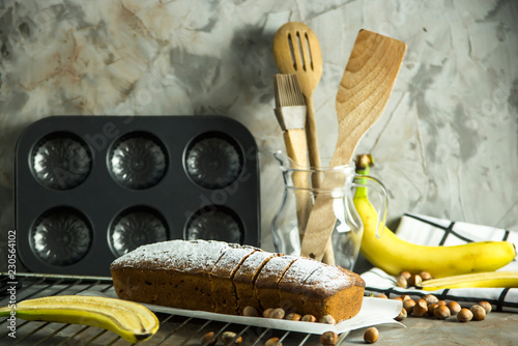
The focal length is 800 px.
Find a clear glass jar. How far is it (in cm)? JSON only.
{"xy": [339, 202], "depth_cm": 82.2}
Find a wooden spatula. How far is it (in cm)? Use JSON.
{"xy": [354, 119], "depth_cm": 84.0}
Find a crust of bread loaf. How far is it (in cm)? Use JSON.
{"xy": [235, 280], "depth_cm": 72.1}
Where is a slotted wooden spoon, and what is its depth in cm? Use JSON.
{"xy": [309, 76], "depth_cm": 89.2}
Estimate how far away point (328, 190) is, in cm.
81.9
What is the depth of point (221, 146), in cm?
93.8
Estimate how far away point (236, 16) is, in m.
0.94
